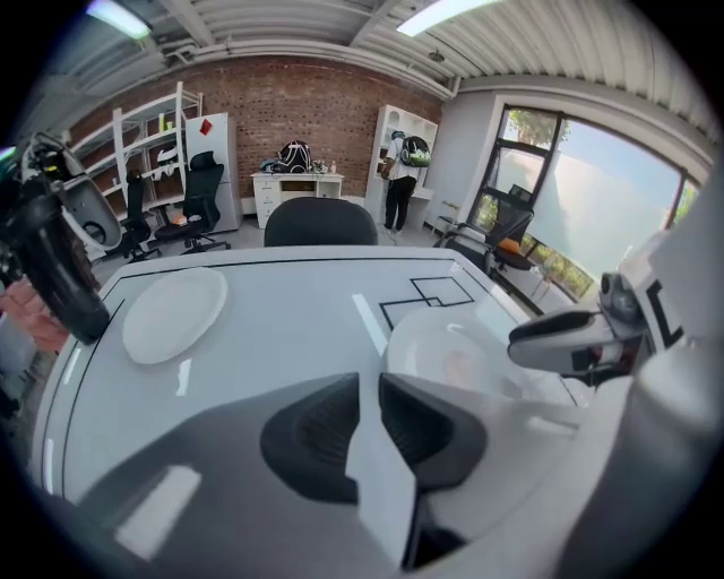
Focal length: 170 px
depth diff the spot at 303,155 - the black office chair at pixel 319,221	4 feet
